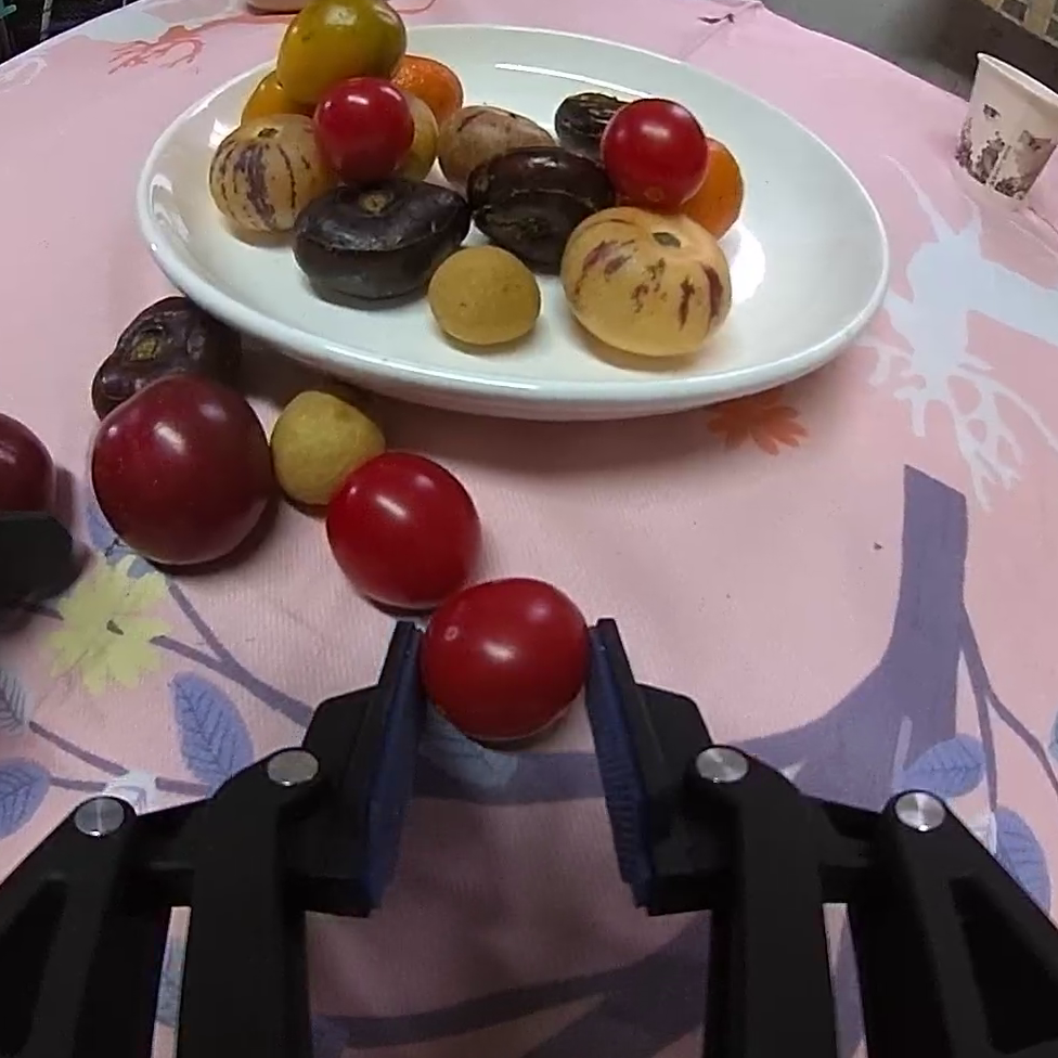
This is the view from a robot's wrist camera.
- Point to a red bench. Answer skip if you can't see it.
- skip
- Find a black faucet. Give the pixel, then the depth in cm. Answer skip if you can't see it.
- skip
- Where in the image can you see a white plate? Answer skip if you can't see it.
- <823, 286>
